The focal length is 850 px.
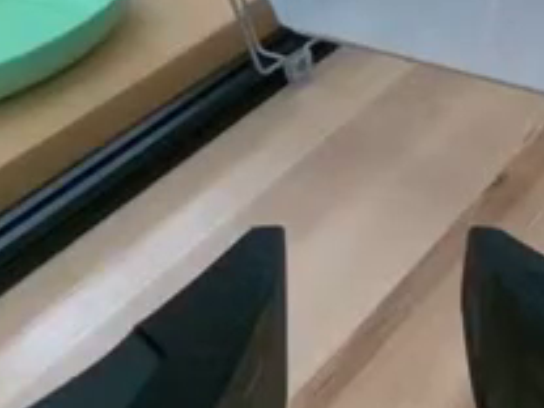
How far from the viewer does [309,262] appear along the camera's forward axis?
35.8 centimetres

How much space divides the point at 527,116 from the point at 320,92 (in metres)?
0.116

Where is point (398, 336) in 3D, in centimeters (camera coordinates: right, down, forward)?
(4.7, 4.8, 31.7)

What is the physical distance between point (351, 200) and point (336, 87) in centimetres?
10.5

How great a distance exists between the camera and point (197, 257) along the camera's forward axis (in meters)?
0.377

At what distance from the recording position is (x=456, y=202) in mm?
371

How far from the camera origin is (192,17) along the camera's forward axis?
581 millimetres

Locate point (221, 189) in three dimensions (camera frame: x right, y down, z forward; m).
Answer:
(-0.025, -0.008, 0.415)

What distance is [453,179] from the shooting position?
38.3cm

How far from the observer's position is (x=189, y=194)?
1.364 feet

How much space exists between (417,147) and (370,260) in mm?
81

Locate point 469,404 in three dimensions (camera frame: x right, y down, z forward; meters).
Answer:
(0.065, 0.066, 0.287)

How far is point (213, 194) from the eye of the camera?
411 mm

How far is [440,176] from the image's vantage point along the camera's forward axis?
1.268 feet

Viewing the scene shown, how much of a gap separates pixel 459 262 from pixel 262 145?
5.44 inches

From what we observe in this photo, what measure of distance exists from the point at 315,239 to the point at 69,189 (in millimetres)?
137

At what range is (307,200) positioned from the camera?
15.44 inches

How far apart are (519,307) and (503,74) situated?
0.873 ft
